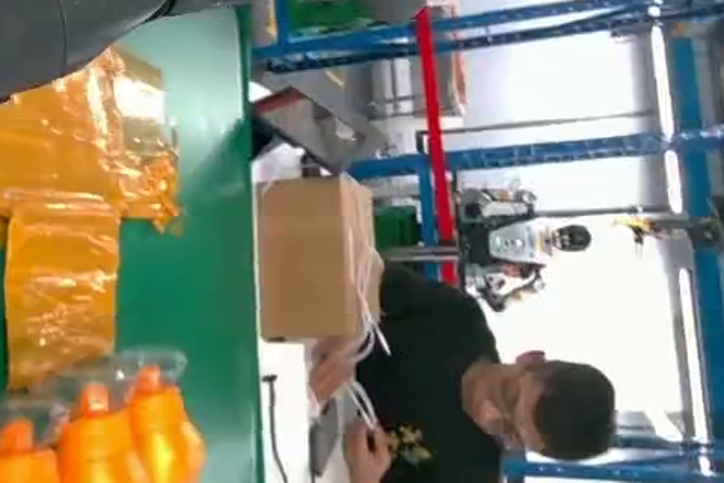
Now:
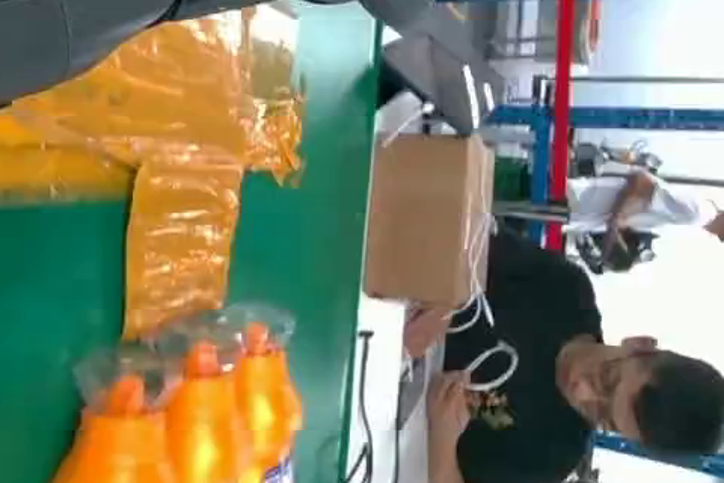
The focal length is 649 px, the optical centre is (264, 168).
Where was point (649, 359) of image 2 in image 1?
[541, 371]
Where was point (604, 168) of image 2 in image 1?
[488, 209]
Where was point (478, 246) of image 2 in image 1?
[365, 277]
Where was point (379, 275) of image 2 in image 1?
[273, 316]
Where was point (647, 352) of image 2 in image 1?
[539, 365]
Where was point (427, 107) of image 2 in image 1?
[299, 153]
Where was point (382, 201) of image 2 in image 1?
[268, 245]
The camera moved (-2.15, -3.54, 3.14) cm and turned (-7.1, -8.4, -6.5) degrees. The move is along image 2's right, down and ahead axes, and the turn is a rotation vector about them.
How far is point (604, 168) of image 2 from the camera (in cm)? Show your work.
In image 1: (488, 209)
Lens distortion: small
Corrected for the turn = (488, 209) rotated by (7.1, 8.4, 6.5) degrees = (598, 161)
Shift in y = 161 - 168 = -7 px, too small to triangulate
Depth by eye: about 307.4 cm
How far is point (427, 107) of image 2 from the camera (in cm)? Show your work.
In image 1: (299, 153)
Lens distortion: small
Corrected for the turn = (299, 153) rotated by (7.1, 8.4, 6.5) degrees = (403, 81)
Shift in y = 81 - 107 = -26 px
Pixels from centre = 81 - 168 = -87 px
Depth = (focal length * move down - pixels from centre * move ahead) / shift = (649 * (-3.54) - (-87) * 3.14) / (-26) = (-2297.46 - (-273.18)) / (-26) = -2024.28 / (-26) = 77.9 cm
